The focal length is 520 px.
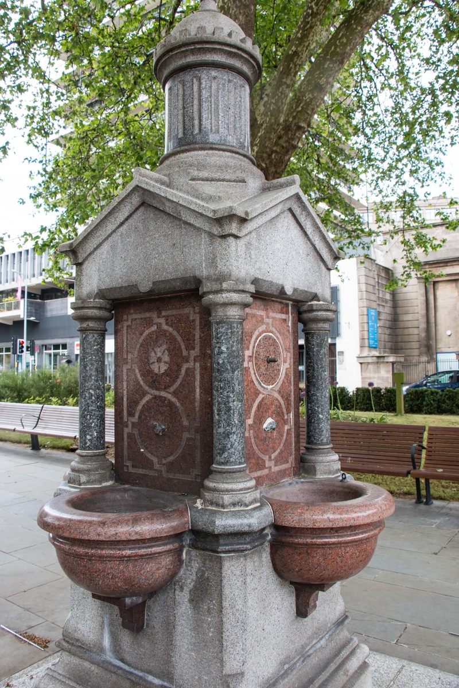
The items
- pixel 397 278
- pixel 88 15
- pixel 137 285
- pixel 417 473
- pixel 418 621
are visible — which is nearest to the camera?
pixel 137 285

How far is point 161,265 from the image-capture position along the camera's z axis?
2.78 metres

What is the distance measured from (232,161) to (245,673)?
2.67 meters

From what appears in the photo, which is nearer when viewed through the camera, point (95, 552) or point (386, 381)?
point (95, 552)

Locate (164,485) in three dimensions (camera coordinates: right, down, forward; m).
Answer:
(-0.36, 0.79, 2.90)

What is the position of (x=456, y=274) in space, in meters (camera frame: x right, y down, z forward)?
(11.36, -3.48, 25.89)

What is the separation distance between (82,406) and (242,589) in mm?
1471

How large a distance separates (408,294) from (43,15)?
23539 millimetres

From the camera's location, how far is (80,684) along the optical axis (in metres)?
2.68

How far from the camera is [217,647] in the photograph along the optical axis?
7.43ft

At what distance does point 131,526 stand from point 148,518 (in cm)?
9

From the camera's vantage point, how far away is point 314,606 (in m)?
2.66

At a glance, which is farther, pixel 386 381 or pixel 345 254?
pixel 386 381

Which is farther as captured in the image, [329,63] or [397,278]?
[397,278]

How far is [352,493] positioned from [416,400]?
15603 mm

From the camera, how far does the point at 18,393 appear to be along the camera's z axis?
1652 cm

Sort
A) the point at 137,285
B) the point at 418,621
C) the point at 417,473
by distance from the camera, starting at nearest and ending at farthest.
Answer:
1. the point at 137,285
2. the point at 418,621
3. the point at 417,473

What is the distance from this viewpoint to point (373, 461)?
6949 mm

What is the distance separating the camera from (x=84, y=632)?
110 inches

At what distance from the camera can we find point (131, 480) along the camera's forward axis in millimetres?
3080

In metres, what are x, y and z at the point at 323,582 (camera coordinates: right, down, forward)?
(0.46, 1.15, 2.51)

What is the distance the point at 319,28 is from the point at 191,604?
7.77m

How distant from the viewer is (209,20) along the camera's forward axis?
3141 millimetres
